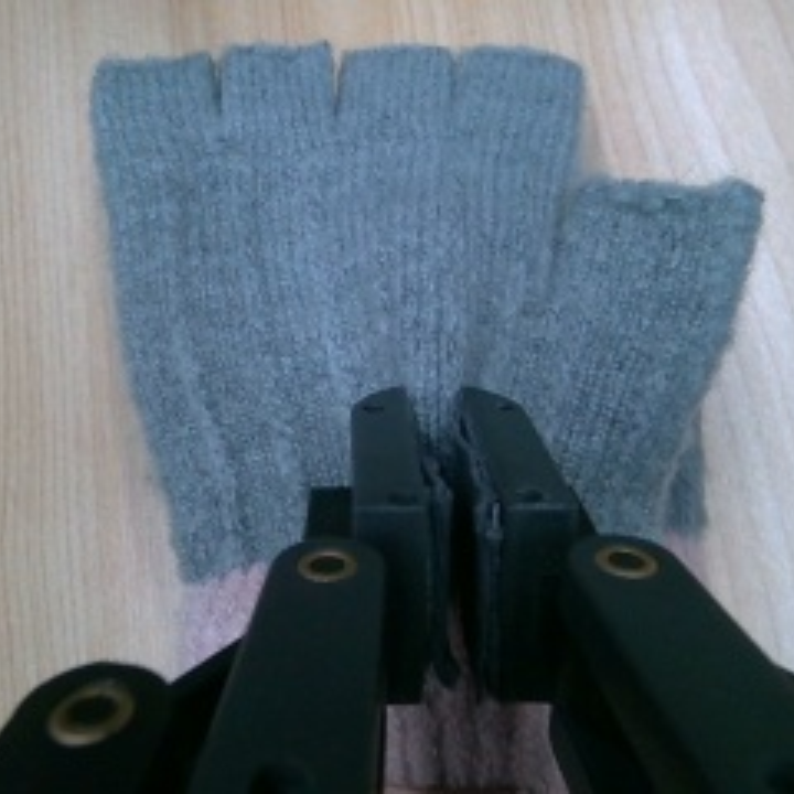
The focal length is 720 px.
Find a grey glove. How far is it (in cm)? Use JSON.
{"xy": [332, 249], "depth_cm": 12.1}
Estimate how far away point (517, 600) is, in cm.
7.5
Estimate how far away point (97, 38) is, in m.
0.176
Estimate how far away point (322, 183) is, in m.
0.125
